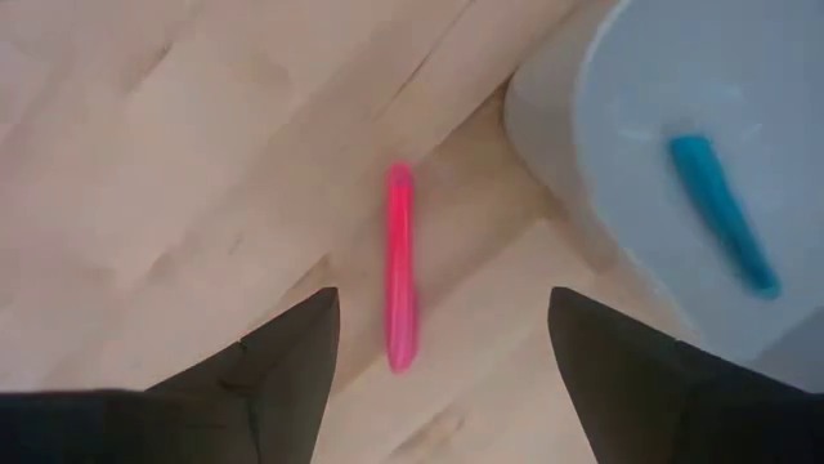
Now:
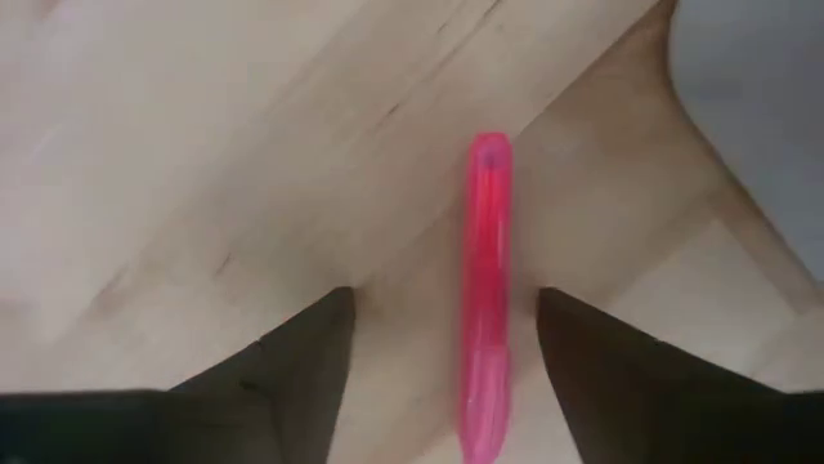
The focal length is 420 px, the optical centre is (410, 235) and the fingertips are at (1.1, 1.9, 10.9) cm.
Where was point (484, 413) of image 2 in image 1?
[400, 342]
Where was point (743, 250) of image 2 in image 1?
[559, 236]
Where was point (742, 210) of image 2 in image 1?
[556, 211]
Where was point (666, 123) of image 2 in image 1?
[506, 158]
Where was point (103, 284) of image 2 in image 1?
[158, 254]
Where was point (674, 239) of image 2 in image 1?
[515, 229]
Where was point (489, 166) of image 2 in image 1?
[399, 185]
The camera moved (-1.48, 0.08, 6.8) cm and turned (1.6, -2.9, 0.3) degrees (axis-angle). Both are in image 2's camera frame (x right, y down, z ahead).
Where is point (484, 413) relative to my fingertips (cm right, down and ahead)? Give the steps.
In image 1: (400, 342)
Lens distortion: small
With the camera's turn undone = (400, 342) rotated by (-1.6, 2.9, -0.3) degrees = (422, 355)
Shift in x = 422 - 484 = -62 px
Pixels from centre = 422 - 410 = 12 px
Depth = (focal length · move right - pixels from centre · move ahead) / shift = (420 · (-1.48) - 12 · 6.8) / (-62) = (-621.6 - 81.6) / (-62) = -703.2 / (-62) = 11.3 cm
Right of the camera = (x - centre x) · depth / focal length = (484 - 410) · 11.3 / 420 = 2.0 cm
Down from the camera = (y - centre y) · depth / focal length = (413 - 235) · 11.3 / 420 = 4.8 cm
Offset = (right, down, depth) - fingertips = (2.0, 4.8, 11.3) - (1.1, 1.9, 10.9) = (0.9, 2.9, 0.4) cm
Would closing now pinch that exact spot? no
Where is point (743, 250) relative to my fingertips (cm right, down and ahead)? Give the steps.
In image 1: (559, 236)
Lens distortion: small
With the camera's turn undone = (559, 236) rotated by (-1.6, 2.9, -0.3) degrees = (583, 247)
Shift in x = 583 - 743 = -160 px
Pixels from centre = 583 - 410 = 173 px
Depth = (focal length · move right - pixels from centre · move ahead) / shift = (420 · (-1.48) - 173 · 6.8) / (-160) = (-621.6 - 1176.4) / (-160) = -1798 / (-160) = 11.2 cm
Right of the camera = (x - centre x) · depth / focal length = (743 - 410) · 11.2 / 420 = 8.9 cm
Down from the camera = (y - centre y) · depth / focal length = (250 - 235) · 11.2 / 420 = 0.4 cm
Offset = (right, down, depth) - fingertips = (8.9, 0.4, 11.2) - (1.1, 1.9, 10.9) = (7.8, -1.5, 0.3) cm
Would closing now pinch that exact spot? no
